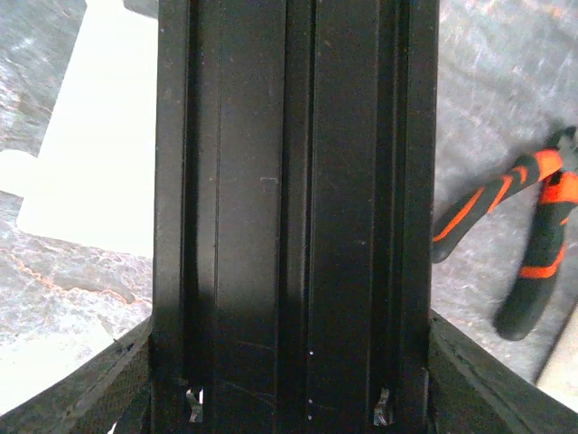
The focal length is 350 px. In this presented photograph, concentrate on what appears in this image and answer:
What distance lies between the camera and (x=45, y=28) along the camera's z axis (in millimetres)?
187

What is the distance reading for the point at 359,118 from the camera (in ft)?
0.249

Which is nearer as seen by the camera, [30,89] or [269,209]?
[269,209]

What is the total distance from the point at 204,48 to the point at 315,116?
3.3 cm

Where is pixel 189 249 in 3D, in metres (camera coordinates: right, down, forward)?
(-0.024, 0.007, 0.082)

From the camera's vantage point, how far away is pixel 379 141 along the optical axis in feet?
0.260

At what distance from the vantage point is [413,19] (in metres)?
0.079

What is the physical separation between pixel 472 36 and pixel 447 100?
0.058 meters

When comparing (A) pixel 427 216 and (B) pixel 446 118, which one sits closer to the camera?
(A) pixel 427 216

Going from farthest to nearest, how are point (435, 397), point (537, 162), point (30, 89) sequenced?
point (537, 162)
point (30, 89)
point (435, 397)

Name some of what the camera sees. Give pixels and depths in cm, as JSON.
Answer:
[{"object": "black grooved bar", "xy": [289, 181], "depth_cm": 8.0}, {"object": "white sheet", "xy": [99, 163], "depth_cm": 18.1}]

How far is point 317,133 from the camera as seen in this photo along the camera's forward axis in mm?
77

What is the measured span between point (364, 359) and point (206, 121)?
6.4 cm

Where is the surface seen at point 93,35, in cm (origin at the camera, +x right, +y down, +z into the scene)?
(-10.9, -10.0, 18.9)

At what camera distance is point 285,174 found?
0.080 metres

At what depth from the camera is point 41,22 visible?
0.612ft

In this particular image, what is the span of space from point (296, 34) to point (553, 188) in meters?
0.240

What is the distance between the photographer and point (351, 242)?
0.076 m
